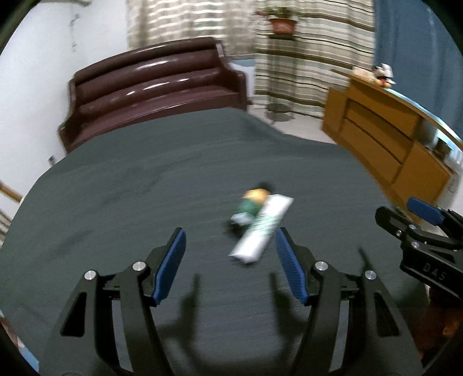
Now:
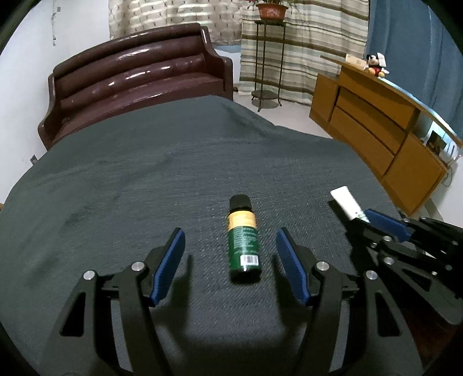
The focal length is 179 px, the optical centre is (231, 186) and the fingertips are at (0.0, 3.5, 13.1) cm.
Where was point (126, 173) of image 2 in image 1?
[138, 175]
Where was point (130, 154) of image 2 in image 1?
[144, 157]
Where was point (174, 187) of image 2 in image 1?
[184, 190]
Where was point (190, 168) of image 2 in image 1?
[200, 171]
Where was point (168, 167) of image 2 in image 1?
[179, 170]
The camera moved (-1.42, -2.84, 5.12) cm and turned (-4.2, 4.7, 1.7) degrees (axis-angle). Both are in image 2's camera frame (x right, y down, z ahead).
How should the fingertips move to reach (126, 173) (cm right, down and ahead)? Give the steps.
Match in image 1: (138, 175)
Lens distortion: too large to triangulate
Depth ≈ 20.0 cm
Right of the camera ≈ -13.5 cm
Down from the camera ≈ -1.7 cm
Offset = (right, down, depth) − fingertips = (-13.5, -1.7, 20.0) − (0.0, 3.5, 13.1) = (-13.5, -5.2, 6.9) cm
Between the fingers? no
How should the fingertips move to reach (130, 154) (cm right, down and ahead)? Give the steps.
Match in image 1: (144, 157)
Lens distortion: too large to triangulate
Depth ≈ 23.0 cm
Right of the camera ≈ -15.0 cm
Down from the camera ≈ -4.8 cm
Offset = (right, down, depth) − fingertips = (-15.0, -4.8, 23.0) − (0.0, 3.5, 13.1) = (-15.0, -8.3, 9.9) cm
Between the fingers? no
